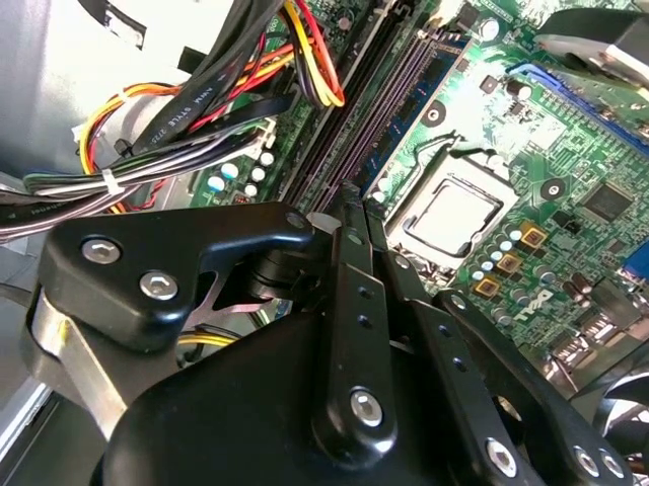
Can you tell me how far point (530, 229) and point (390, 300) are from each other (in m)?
0.127

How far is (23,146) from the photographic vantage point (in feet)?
0.670

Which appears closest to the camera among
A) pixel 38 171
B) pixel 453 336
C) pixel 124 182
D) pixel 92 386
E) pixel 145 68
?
pixel 92 386

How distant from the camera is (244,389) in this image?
0.064m

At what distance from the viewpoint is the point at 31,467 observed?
0.190 metres

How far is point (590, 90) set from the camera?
0.451ft

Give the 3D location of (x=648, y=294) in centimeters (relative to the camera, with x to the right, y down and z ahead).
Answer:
(18.3, 3.0, 22.3)

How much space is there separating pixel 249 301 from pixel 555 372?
23.2 centimetres

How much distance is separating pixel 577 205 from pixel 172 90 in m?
0.197

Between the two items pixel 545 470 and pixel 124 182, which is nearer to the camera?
pixel 545 470

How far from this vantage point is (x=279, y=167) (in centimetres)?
18.3

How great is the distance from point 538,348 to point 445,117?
6.60 inches

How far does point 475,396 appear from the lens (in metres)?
0.075

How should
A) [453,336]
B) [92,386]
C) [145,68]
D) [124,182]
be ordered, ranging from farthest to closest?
[145,68] → [124,182] → [453,336] → [92,386]

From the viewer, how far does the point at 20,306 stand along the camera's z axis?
0.145 m

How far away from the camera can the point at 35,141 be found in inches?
8.00

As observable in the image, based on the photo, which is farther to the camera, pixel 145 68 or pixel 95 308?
pixel 145 68

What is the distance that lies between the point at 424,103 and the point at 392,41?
27 millimetres

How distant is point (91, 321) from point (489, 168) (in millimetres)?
176

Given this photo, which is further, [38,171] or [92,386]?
[38,171]

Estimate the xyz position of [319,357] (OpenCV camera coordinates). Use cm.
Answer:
(-0.1, 2.2, 7.4)

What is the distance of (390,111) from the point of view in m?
0.174

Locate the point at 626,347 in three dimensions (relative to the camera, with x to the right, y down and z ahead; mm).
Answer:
(144, 51, 189)
